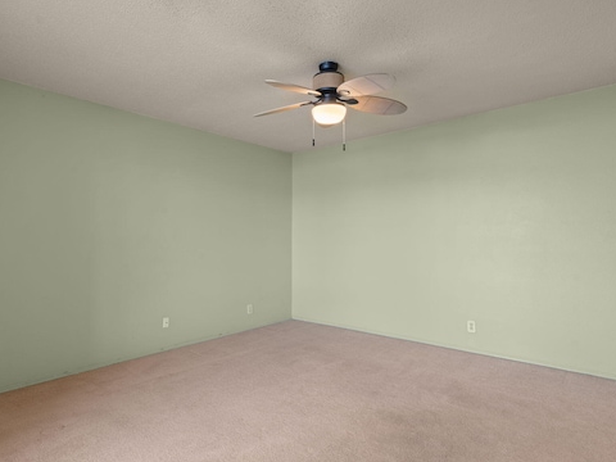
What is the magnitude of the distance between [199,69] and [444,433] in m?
3.08

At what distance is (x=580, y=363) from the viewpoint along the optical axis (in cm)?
336

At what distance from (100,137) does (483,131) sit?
3879 millimetres

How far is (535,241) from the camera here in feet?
11.9

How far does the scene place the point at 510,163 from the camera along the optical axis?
3.80 m

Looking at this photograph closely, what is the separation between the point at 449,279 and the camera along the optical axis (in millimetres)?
4167

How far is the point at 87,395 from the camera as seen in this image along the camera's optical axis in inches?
113

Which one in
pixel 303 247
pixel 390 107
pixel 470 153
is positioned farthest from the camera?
pixel 303 247

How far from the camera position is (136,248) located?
3.86 m

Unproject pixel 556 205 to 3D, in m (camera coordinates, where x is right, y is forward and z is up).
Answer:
(2.32, 3.52, 0.23)

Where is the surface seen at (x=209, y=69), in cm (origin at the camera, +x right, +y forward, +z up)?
(-76, 288, 124)

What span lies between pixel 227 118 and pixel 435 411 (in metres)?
3.37

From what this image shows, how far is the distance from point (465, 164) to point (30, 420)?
4.42m

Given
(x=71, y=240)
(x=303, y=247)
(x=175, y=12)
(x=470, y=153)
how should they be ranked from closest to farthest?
1. (x=175, y=12)
2. (x=71, y=240)
3. (x=470, y=153)
4. (x=303, y=247)

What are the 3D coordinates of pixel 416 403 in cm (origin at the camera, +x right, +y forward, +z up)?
(80, 276, -128)

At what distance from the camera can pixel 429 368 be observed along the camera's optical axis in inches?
138

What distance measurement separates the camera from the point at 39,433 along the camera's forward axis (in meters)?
2.31

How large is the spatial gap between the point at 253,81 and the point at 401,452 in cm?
286

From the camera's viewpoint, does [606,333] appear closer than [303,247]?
Yes

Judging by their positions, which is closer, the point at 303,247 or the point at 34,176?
the point at 34,176

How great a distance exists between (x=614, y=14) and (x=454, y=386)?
275cm

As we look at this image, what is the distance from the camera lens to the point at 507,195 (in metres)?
3.81

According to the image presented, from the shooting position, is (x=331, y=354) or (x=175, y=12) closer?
(x=175, y=12)
